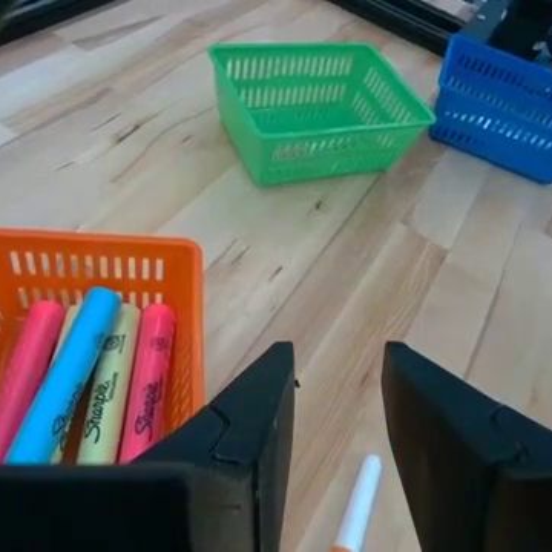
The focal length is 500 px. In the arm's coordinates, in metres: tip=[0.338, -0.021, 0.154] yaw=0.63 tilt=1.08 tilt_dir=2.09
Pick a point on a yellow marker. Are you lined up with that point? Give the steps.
Yellow marker: pixel (111, 382)
Where the gripper would land if lowered straight down: (248, 548)
Offset right in the picture ≈ -0.074 m
Offset up in the picture ≈ 0.064 m
Picture right, in the arm's axes = (cos(yaw), sin(yaw)) = (cos(0.63), sin(0.63)) = (0.808, 0.589)
Picture up, in the arm's axes = (-sin(yaw), cos(yaw)) = (-0.589, 0.808)
Move = offset right × picture right + offset up × picture up = -0.074 × (0.808, 0.589) + 0.064 × (-0.589, 0.808) = (-0.097, 0.008) m
New position = tip + move = (0.338, -0.021) + (-0.097, 0.008) = (0.241, -0.013) m
Distance to move = √((-0.097)² + 0.008²) = 0.097 m
Lined up (within 0.02 m)? 0.097 ≥ 0.02, so no
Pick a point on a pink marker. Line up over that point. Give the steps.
Pink marker: pixel (25, 373)
Where the gripper would land if lowered straight down: (248, 548)
Offset right in the picture ≈ -0.115 m
Offset up in the picture ≈ 0.065 m
Picture right, in the arm's axes = (cos(yaw), sin(yaw)) = (cos(0.63), sin(0.63)) = (0.808, 0.589)
Picture up, in the arm's axes = (-sin(yaw), cos(yaw)) = (-0.589, 0.808)
Move = offset right × picture right + offset up × picture up = -0.115 × (0.808, 0.589) + 0.065 × (-0.589, 0.808) = (-0.131, -0.015) m
New position = tip + move = (0.338, -0.021) + (-0.131, -0.015) = (0.207, -0.036) m
Distance to move = √((-0.131)² + (-0.015)²) = 0.132 m
Lined up before moving (within 0.02 m)? 0.132 ≥ 0.02, so no
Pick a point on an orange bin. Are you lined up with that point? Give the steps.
Orange bin: pixel (14, 267)
Where the gripper would land if lowered straight down: (248, 548)
Offset right in the picture ≈ -0.131 m
Offset up in the picture ≈ 0.112 m
Picture right, in the arm's axes = (cos(yaw), sin(yaw)) = (cos(0.63), sin(0.63)) = (0.808, 0.589)
Picture up, in the arm's axes = (-sin(yaw), cos(yaw)) = (-0.589, 0.808)
Move = offset right × picture right + offset up × picture up = -0.131 × (0.808, 0.589) + 0.112 × (-0.589, 0.808) = (-0.172, 0.013) m
New position = tip + move = (0.338, -0.021) + (-0.172, 0.013) = (0.166, -0.008) m
Distance to move = √((-0.172)² + 0.013²) = 0.172 m
Lined up (within 0.02 m)? 0.172 ≥ 0.02, so no
